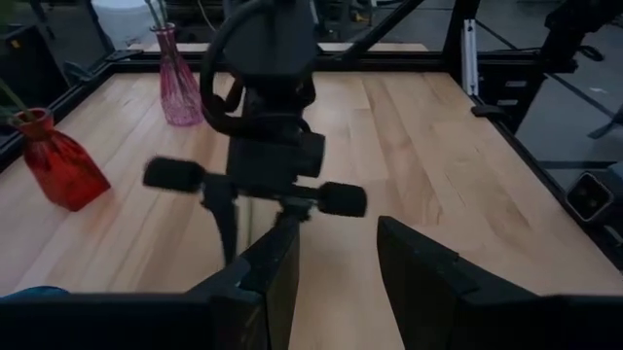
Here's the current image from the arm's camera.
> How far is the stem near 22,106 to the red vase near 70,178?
Approximately 86 millimetres.
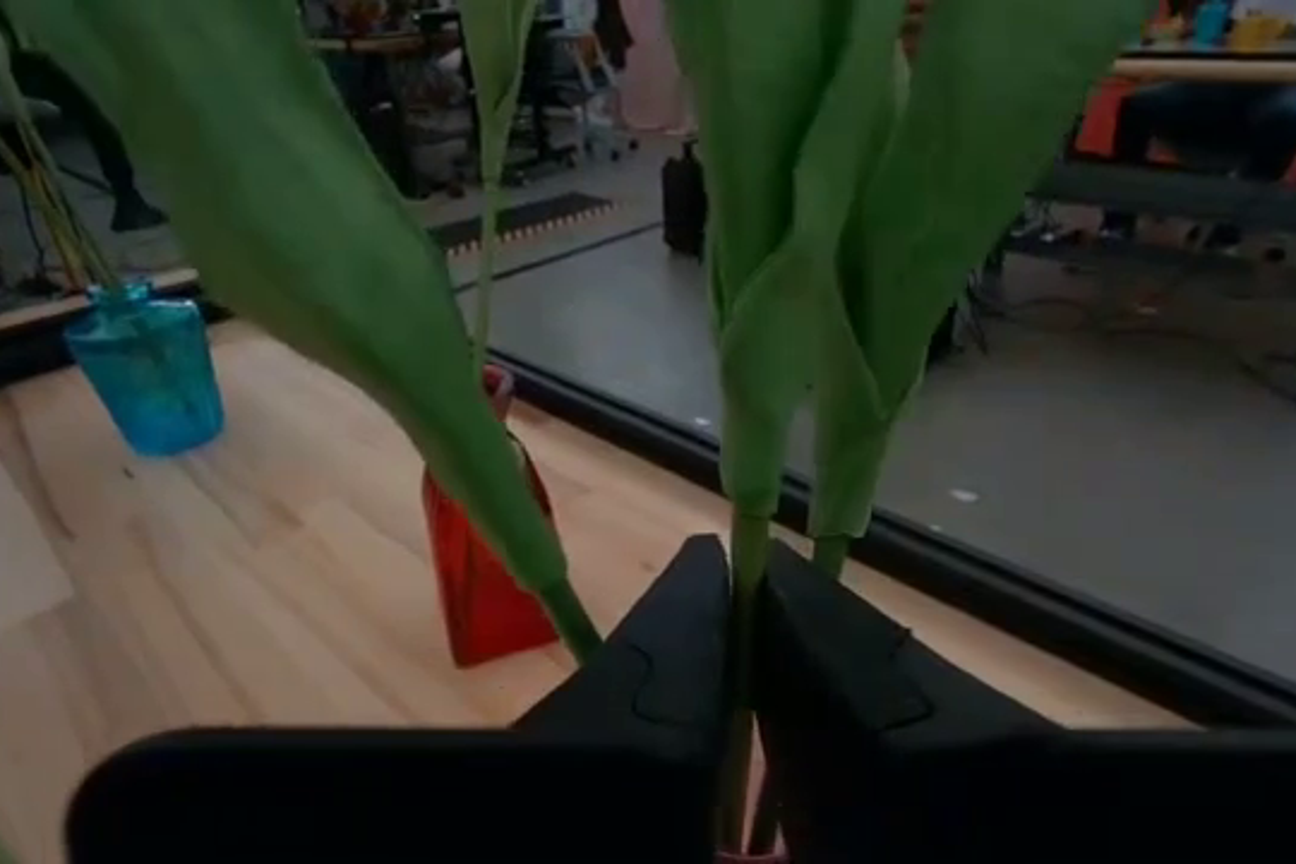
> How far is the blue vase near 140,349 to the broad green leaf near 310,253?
Approximately 444 millimetres.
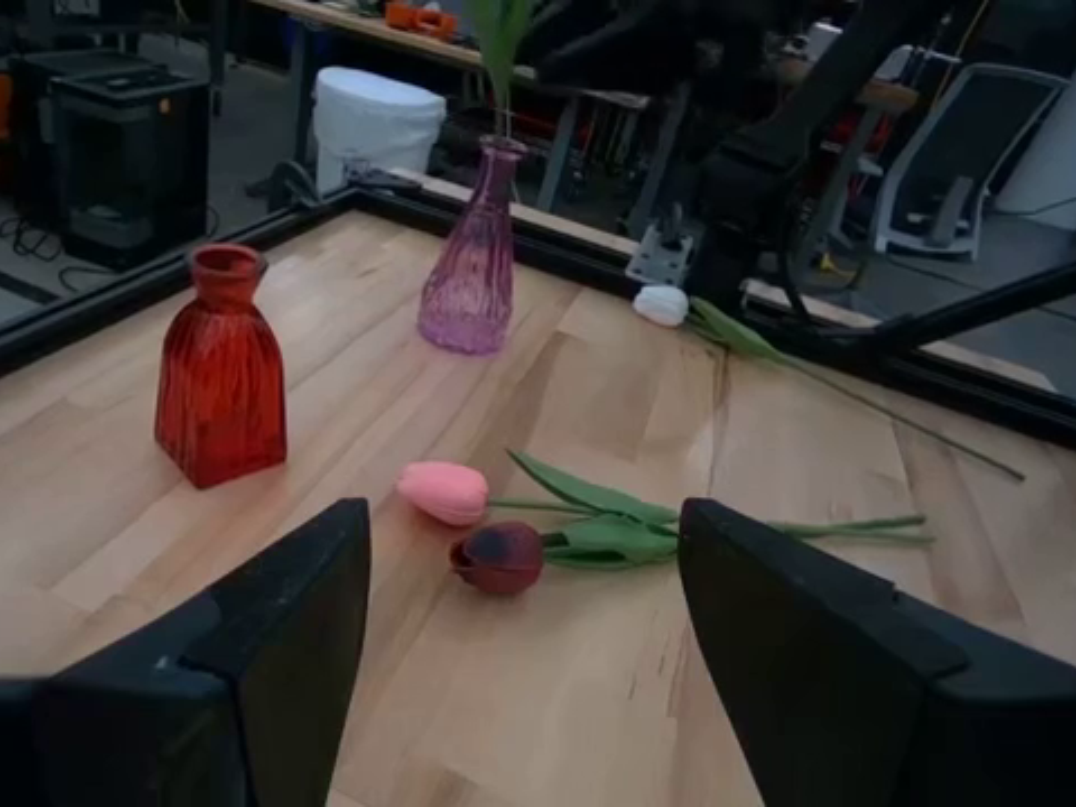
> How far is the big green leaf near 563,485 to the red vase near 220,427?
Approximately 189 millimetres.
